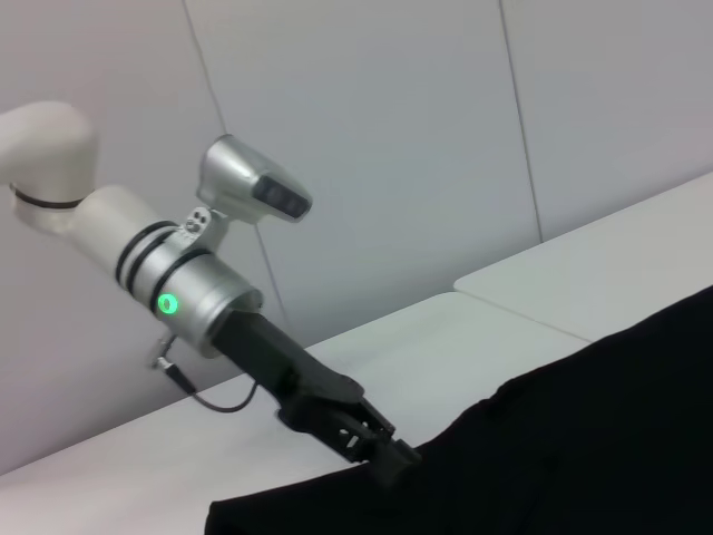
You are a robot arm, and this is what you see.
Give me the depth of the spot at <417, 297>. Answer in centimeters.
approx. 94.3 centimeters
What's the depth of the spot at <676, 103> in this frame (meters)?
approx. 0.979 meters
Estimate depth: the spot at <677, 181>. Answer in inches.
approx. 40.1 inches
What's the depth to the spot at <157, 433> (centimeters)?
approx. 74.0 centimeters
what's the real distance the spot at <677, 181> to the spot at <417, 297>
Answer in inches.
approx. 17.2 inches
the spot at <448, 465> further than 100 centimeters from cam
no
